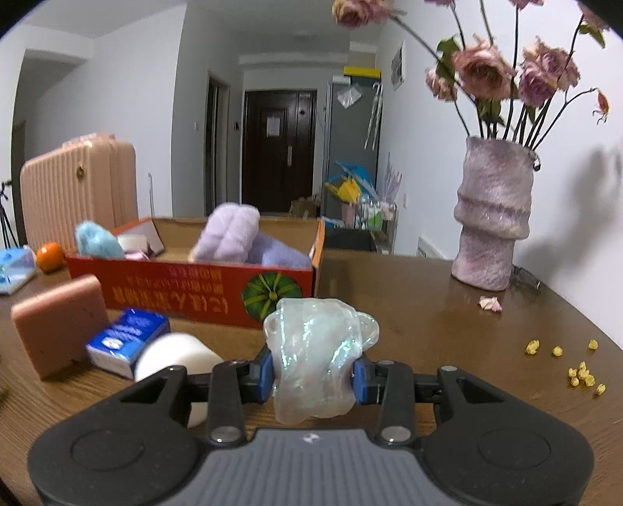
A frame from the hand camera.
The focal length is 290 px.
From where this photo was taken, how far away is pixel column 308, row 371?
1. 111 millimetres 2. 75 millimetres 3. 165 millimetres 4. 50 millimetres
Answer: 1
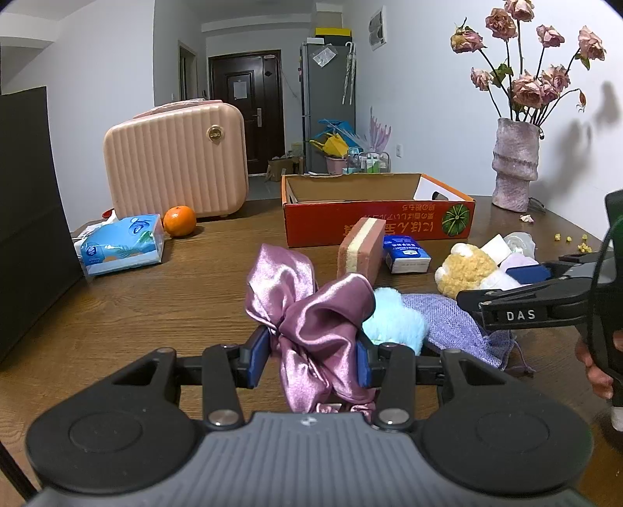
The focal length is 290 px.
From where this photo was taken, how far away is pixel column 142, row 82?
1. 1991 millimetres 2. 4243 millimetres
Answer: 1
